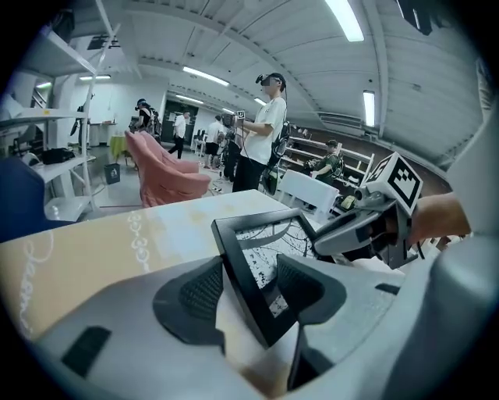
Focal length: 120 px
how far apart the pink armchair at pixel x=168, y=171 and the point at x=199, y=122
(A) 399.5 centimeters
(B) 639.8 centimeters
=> B
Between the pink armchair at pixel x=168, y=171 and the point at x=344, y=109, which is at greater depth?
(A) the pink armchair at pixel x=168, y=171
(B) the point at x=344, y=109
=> B
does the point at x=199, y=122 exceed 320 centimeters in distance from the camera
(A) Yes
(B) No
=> A
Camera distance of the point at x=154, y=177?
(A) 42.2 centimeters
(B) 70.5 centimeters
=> B
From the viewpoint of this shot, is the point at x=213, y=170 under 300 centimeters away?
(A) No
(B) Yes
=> A
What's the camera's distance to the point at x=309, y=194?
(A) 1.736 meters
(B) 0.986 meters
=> A
